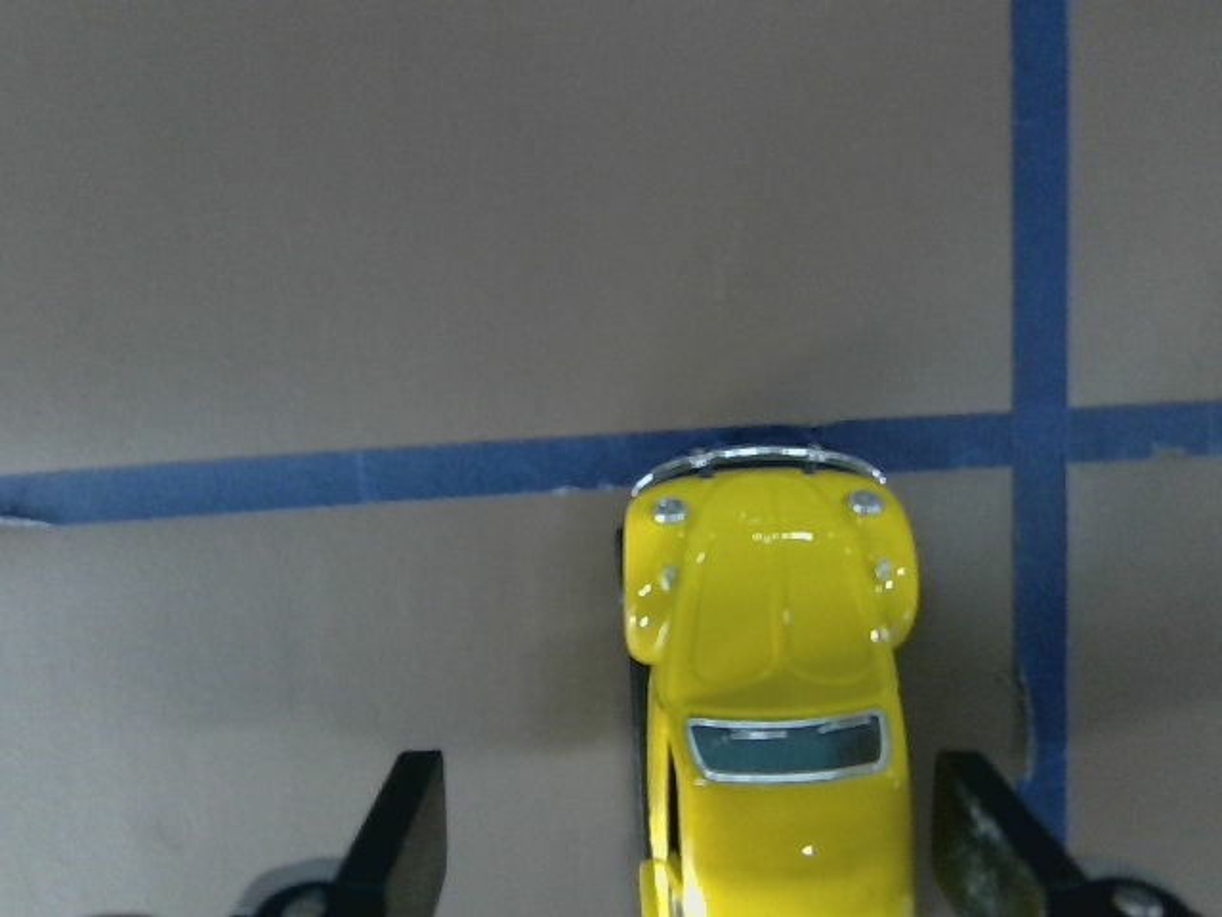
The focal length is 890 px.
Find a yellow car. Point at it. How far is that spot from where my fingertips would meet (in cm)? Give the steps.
Where the fingertips would meet: at (684, 779), depth ~ 16.0 cm
Yellow car: at (770, 554), depth ~ 13.7 cm
Forward = object depth - fingertip depth = 13.7 - 16.0 = -2.3 cm
Right of the fingertips ~ 1.1 cm
Down from the fingertips ~ -4.3 cm
Distance = sqrt(forward**2 + right**2 + down**2) = sqrt((-2.3)**2 + 1.1**2 + (-4.3)**2) = 5.0 cm
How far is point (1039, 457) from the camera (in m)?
0.16
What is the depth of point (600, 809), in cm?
17.0
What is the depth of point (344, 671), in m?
0.17
